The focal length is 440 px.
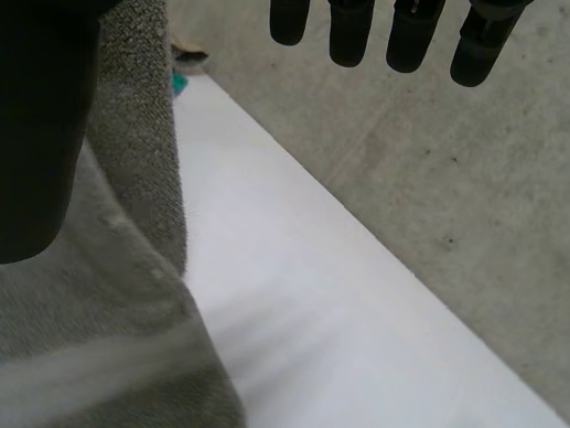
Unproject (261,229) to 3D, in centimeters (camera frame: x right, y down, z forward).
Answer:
(-2.8, 1.9, 51.8)

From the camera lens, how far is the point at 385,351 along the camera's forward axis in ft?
1.554

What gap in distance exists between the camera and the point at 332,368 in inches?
15.84

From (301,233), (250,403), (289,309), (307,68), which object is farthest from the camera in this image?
(307,68)

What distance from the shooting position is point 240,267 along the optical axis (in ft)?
1.446

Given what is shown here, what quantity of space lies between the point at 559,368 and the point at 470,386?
0.162 m

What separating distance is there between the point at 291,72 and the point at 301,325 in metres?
0.484

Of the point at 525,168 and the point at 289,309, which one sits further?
the point at 525,168

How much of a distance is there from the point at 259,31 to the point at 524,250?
560mm

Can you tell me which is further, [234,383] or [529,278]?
[529,278]

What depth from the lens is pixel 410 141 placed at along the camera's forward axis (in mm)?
659

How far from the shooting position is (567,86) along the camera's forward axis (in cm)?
54.5

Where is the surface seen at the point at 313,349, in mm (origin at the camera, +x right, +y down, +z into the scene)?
(27, 127, 409)

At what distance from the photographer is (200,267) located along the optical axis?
406 millimetres

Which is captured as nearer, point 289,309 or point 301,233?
point 289,309

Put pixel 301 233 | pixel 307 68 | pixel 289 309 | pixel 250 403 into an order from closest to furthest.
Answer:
pixel 250 403, pixel 289 309, pixel 301 233, pixel 307 68

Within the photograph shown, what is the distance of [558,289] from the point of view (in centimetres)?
57.7

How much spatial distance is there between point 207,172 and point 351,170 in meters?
0.265

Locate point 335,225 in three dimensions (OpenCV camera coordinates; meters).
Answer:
(0.075, 0.017, 0.651)

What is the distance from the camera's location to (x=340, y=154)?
0.725 m

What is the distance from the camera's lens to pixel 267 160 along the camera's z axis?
692 millimetres

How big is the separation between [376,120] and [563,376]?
0.439 meters

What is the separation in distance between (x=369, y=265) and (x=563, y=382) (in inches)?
11.70
